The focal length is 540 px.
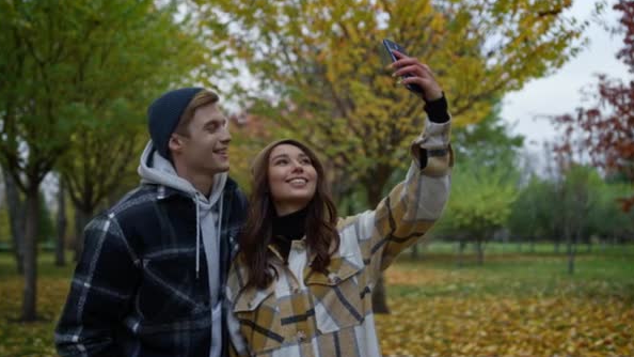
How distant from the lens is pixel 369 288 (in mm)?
2116

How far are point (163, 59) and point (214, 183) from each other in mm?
7063

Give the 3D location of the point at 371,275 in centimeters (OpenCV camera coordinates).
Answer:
(22, 39, 216)

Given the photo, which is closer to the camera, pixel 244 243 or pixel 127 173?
pixel 244 243

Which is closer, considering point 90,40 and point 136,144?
point 90,40

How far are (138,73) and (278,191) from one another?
6.83 meters

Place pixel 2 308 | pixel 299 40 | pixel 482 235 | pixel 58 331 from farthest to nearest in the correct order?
pixel 482 235
pixel 2 308
pixel 299 40
pixel 58 331

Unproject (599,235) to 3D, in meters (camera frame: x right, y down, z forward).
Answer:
(16.85, 3.41, 32.29)

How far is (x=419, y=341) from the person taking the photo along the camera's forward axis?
6888 mm

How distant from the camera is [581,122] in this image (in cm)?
899

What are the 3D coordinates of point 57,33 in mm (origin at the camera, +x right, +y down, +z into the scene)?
(-3556, -1979, 7369)

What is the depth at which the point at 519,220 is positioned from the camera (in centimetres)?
2978

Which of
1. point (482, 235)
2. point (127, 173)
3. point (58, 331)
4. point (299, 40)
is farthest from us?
point (482, 235)

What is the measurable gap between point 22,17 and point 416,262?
2100 cm

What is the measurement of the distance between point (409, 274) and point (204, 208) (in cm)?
1726

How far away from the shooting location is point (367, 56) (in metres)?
7.57

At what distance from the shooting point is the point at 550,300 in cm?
1015

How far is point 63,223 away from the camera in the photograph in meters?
20.7

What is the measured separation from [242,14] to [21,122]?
370cm

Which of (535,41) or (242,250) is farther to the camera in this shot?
(535,41)

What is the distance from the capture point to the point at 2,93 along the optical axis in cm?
720

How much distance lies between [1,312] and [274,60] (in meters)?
6.94

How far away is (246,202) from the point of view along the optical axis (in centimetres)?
239
